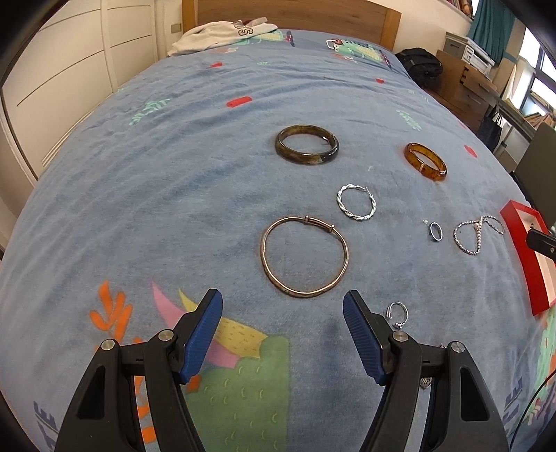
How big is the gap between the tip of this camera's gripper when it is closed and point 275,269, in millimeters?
29

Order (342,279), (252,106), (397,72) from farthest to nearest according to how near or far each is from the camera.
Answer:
(397,72), (252,106), (342,279)

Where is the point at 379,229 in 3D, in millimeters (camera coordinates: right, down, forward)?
(89, -7, 182)

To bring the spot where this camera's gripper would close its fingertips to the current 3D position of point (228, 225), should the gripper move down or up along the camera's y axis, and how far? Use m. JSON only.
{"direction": "up", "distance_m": 0.044}

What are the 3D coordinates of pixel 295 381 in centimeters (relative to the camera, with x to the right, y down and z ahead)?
(0.8, 9.4, 11.7)

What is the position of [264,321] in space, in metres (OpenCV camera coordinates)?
(-0.012, 0.057, 0.137)

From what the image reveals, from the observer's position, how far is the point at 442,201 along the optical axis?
21.2 centimetres

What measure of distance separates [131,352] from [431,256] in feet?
0.770

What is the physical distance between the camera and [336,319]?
142mm

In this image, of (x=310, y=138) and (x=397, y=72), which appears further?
(x=397, y=72)

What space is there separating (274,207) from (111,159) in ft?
0.809

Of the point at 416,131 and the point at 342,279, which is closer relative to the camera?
the point at 342,279

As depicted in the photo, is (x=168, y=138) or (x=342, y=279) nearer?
(x=342, y=279)

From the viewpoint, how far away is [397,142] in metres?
0.272

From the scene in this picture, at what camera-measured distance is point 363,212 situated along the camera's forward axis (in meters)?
0.190

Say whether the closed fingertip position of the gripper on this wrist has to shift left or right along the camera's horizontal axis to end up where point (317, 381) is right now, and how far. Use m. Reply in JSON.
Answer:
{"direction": "right", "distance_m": 0.024}

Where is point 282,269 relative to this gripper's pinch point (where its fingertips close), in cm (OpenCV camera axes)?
(0.0, -1.0, 2.7)

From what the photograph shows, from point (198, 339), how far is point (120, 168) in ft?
0.807

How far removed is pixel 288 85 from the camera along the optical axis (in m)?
0.356

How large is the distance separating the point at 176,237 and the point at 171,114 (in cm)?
25.2

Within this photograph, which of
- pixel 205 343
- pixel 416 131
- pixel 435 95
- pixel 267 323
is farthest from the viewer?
pixel 435 95

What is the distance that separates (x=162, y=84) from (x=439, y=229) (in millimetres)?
654

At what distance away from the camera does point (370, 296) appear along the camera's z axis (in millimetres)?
151

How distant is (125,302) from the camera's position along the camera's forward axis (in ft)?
0.426

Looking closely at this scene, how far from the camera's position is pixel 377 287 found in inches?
6.11

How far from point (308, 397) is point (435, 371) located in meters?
0.088

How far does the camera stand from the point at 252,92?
0.325 m
